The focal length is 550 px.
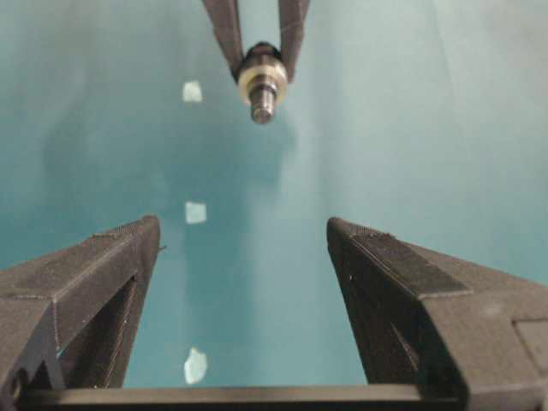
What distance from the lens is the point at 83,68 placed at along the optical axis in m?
0.329

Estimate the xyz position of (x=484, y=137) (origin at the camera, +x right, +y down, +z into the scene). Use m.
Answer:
(0.132, -0.039, 0.327)

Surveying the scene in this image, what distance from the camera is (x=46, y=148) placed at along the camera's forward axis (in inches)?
11.88

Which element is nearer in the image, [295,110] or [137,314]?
[137,314]

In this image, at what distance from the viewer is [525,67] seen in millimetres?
354

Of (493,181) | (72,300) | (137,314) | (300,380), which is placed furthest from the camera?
(493,181)

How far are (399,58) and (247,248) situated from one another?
0.542ft

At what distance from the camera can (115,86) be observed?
32.5 centimetres

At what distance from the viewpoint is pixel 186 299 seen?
0.886 ft

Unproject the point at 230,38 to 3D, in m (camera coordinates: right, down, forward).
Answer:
(-0.014, -0.070, 0.232)

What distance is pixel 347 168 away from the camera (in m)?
0.310

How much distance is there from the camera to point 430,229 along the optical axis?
0.297 m

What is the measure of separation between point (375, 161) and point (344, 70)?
6.7 cm

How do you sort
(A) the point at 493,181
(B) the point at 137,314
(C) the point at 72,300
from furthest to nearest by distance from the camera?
(A) the point at 493,181 → (B) the point at 137,314 → (C) the point at 72,300

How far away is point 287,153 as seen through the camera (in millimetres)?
312

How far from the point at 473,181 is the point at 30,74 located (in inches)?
10.54

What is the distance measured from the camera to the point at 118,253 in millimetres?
117

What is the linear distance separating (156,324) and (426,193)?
0.535 ft

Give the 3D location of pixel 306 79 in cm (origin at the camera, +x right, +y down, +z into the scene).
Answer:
(2.7, -7.6, 33.8)

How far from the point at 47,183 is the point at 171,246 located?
7.7cm

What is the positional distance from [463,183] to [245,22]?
17.1 centimetres

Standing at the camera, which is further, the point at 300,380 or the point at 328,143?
the point at 328,143

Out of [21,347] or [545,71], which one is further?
[545,71]
